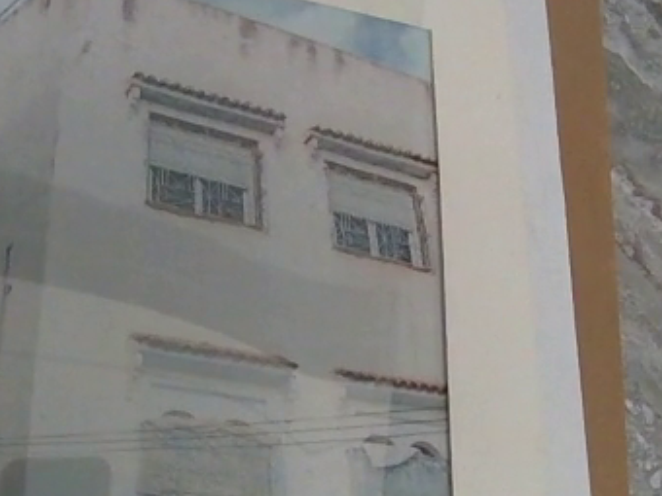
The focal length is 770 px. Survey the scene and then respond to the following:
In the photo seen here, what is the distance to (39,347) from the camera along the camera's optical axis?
0.153 metres

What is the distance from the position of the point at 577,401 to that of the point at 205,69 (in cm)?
12.5

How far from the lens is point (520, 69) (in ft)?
0.739

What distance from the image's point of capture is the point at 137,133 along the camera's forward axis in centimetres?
17.6

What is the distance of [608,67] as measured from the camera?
241 mm

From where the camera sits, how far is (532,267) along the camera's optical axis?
204 millimetres

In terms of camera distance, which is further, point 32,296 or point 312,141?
point 312,141

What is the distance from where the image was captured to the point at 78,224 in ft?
0.537

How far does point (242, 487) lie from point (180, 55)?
0.337 ft

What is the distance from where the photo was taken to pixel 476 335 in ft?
0.628

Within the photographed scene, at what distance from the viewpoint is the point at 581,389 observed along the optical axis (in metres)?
0.197

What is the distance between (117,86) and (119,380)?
6.9 centimetres

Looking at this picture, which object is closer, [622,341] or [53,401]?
[53,401]

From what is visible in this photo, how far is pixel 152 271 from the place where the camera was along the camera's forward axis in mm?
166

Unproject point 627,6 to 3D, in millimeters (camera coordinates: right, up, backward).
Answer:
(96, 78, -254)

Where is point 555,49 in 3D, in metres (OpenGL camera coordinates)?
(0.067, 0.059, -0.233)

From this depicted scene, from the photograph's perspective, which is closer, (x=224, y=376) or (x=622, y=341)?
(x=224, y=376)

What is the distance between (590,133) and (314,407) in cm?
12.0

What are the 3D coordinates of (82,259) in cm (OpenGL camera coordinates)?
(-5.3, -0.3, -16.2)

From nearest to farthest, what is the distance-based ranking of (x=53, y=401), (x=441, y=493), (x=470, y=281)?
(x=53, y=401) < (x=441, y=493) < (x=470, y=281)

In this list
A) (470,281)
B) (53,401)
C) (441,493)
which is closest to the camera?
(53,401)

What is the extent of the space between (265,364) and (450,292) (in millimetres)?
52

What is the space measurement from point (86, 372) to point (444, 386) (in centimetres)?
8.3
